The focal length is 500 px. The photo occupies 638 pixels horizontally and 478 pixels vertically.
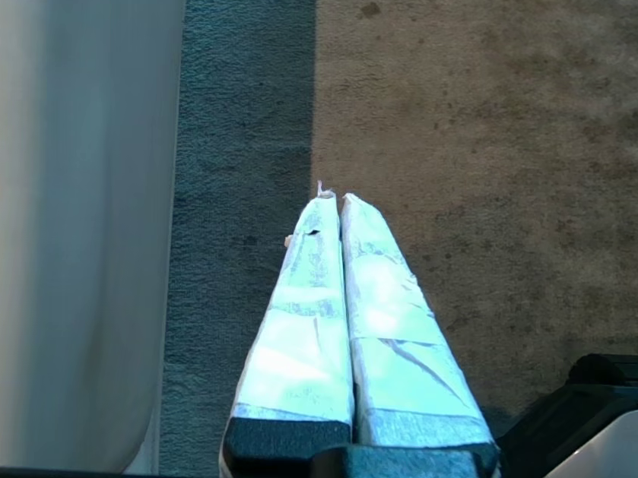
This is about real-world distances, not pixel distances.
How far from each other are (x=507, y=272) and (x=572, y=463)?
0.947ft

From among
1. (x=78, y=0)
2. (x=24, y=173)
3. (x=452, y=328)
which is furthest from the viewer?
(x=452, y=328)

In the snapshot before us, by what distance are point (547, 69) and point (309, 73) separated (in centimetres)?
29.7

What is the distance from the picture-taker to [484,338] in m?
0.60

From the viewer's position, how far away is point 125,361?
0.29m

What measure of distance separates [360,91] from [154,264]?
37.5cm

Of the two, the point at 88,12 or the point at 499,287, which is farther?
the point at 499,287

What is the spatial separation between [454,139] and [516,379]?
0.30m

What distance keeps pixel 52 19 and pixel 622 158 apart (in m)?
0.64

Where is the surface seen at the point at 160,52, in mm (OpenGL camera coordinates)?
(-115, 136, -349)

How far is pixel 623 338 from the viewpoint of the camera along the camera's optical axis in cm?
60.9

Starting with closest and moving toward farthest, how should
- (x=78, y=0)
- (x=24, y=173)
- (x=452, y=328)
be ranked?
(x=24, y=173) → (x=78, y=0) → (x=452, y=328)

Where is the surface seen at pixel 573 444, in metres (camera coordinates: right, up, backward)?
(0.179, -0.145, -0.356)

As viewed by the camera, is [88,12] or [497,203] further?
[497,203]

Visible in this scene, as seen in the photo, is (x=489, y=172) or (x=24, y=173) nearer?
(x=24, y=173)

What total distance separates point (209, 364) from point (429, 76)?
1.474 ft

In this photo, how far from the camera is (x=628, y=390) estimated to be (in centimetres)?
39.6

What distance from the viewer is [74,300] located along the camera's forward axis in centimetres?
21.7

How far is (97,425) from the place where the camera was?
25.0cm

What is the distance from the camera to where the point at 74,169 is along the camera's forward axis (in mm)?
216

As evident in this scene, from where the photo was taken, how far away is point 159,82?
1.156ft

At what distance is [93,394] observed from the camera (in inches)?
9.55

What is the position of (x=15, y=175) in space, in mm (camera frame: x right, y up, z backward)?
(-119, 25, -186)
